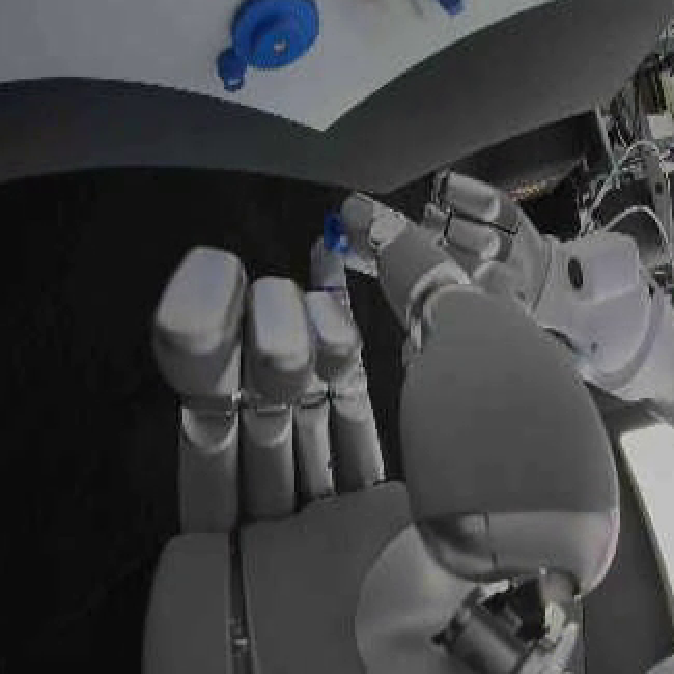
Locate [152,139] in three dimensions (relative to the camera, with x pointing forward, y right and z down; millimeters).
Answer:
(225, -191, -153)

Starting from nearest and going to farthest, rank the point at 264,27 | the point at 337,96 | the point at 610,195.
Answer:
1. the point at 264,27
2. the point at 337,96
3. the point at 610,195

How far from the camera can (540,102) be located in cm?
34.3

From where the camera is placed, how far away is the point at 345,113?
313 millimetres

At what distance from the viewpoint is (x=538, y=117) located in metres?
0.401

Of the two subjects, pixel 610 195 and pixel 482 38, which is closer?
pixel 482 38

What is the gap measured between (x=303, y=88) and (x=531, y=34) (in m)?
0.257

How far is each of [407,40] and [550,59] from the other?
22.4 centimetres

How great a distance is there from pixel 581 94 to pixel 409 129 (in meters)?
0.345

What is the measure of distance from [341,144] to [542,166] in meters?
1.174

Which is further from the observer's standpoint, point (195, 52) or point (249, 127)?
point (249, 127)

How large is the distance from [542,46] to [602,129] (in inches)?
32.85

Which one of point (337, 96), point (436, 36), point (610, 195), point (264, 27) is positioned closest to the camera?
point (264, 27)

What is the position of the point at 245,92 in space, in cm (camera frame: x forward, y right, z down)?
(21.7, -9.1, -17.8)

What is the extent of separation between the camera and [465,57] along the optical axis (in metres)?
0.230

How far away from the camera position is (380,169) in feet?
1.857

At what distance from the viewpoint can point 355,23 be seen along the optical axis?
0.170m

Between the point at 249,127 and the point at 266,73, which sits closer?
the point at 266,73

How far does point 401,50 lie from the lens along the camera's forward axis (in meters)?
0.211

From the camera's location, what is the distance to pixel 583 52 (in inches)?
7.73

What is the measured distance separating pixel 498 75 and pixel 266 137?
0.315 m

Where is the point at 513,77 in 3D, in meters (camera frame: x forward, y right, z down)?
(0.271, 0.235, -0.293)

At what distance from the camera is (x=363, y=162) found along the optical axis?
1.661ft
